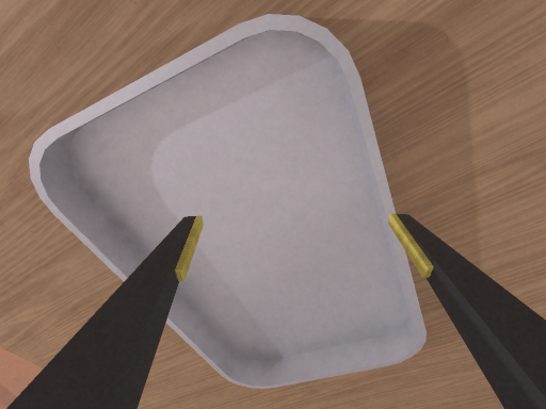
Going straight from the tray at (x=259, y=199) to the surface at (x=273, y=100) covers 0.073 metres.
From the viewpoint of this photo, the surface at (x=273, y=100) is 0.173 metres away.
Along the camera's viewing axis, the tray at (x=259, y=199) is 0.212 metres out.
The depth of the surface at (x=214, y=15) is 0.152 metres.
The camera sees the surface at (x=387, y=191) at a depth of 0.173 metres.
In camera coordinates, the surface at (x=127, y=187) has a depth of 0.209 metres.
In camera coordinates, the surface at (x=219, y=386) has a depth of 0.376 metres.
